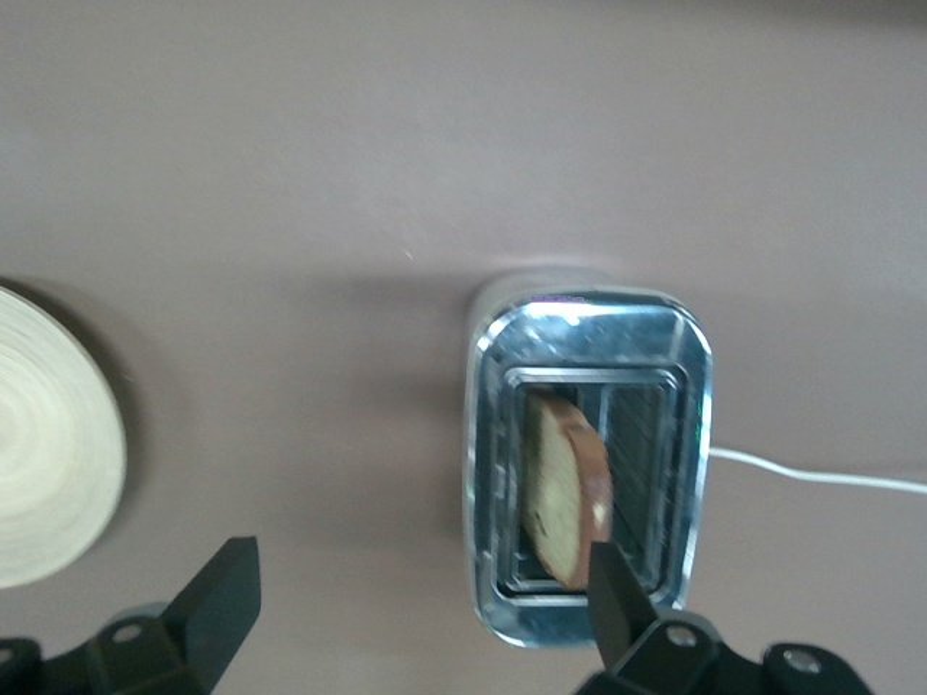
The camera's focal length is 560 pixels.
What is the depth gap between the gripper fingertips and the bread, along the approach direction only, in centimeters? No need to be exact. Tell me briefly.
Roughly 16 cm ahead of the tips.
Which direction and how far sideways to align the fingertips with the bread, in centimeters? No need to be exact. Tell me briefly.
Looks like 7 cm right.
